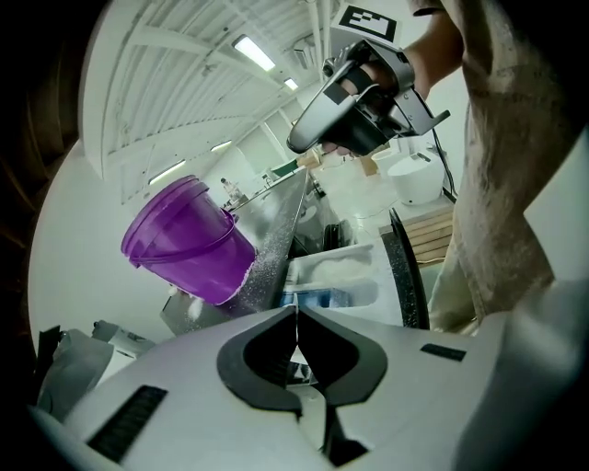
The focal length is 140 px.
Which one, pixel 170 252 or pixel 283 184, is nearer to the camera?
pixel 170 252

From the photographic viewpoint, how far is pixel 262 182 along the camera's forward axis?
17.477ft

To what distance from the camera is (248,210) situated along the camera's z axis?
20.84 inches

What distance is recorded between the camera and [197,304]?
23.9cm

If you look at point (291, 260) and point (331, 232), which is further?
point (331, 232)

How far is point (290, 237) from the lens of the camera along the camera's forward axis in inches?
8.50

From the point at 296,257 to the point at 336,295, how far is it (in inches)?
3.90

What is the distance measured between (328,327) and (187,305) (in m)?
0.350

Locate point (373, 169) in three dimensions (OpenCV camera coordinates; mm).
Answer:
(1472, -1273, 2200)

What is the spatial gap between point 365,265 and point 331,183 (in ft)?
10.382

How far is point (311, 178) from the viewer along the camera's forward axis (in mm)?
433

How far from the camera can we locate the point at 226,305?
0.186 meters

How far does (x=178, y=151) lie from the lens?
249.6cm

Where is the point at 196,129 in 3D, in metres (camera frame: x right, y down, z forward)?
(-2.238, -2.535, 2.315)

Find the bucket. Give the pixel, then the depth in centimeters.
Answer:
(190, 241), 14.5 centimeters

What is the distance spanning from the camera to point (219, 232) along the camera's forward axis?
18.0cm

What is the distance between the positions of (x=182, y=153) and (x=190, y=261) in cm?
441.8
